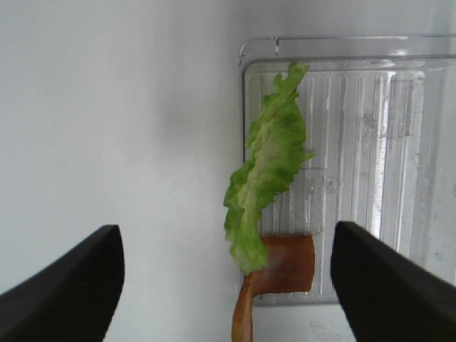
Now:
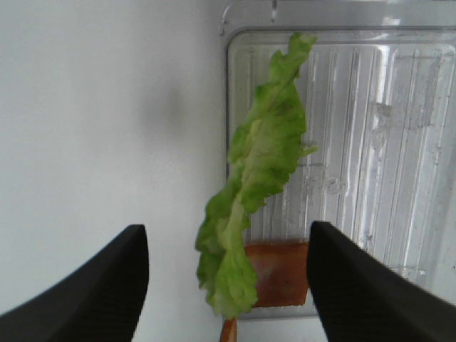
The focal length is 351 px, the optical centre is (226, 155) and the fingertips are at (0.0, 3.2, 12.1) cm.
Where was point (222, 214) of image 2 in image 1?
[242, 182]
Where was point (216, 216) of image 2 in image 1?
[237, 183]
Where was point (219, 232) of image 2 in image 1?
[239, 199]
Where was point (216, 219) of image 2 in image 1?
[238, 186]
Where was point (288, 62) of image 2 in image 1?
[287, 81]
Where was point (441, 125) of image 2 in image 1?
[418, 135]
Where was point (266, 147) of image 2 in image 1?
[274, 151]
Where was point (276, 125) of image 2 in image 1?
[282, 134]
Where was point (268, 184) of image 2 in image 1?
[276, 184]
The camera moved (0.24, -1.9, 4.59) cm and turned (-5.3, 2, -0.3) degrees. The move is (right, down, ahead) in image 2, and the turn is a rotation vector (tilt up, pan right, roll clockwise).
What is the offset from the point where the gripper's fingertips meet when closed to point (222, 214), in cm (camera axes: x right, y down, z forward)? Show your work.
In image 1: (242, 182)
Lens distortion: small
Corrected for the turn = (242, 182) rotated by (5.3, -2, 0.3) degrees = (230, 150)
Disparity in y = 150 - 214 = -64 px
Pixels from centre = 150 - 155 = -5 px
Depth = (focal length * move down - pixels from centre * move ahead) / disparity = (351 * (-1.9) - (-5) * 4.59) / (-64) = (-666.9 - (-22.95)) / (-64) = -643.95 / (-64) = 10.1 cm
Right of the camera = (x - centre x) * depth / focal length = (222 - 226) * 10.1 / 351 = -0.1 cm
Down from the camera = (y - centre y) * depth / focal length = (214 - 155) * 10.1 / 351 = 1.7 cm
Offset = (right, down, depth) - fingertips = (-0.1, 1.7, 10.1) - (0.0, 3.2, 12.1) = (-0.1, -1.5, -2.0) cm
Between the fingers? no
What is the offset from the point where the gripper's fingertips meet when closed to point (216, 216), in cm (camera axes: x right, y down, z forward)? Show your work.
In image 1: (237, 183)
Lens distortion: small
Corrected for the turn = (237, 183) rotated by (5.3, -2, 0.3) degrees = (225, 150)
Disparity in y = 150 - 216 = -66 px
Pixels from centre = 150 - 155 = -5 px
Depth = (focal length * move down - pixels from centre * move ahead) / disparity = (351 * (-1.9) - (-5) * 4.59) / (-66) = (-666.9 - (-22.95)) / (-66) = -643.95 / (-66) = 9.8 cm
Right of the camera = (x - centre x) * depth / focal length = (216 - 226) * 9.8 / 351 = -0.3 cm
Down from the camera = (y - centre y) * depth / focal length = (216 - 155) * 9.8 / 351 = 1.7 cm
Offset = (right, down, depth) - fingertips = (-0.3, 1.7, 9.8) - (0.0, 3.2, 12.1) = (-0.3, -1.5, -2.3) cm
Between the fingers? no
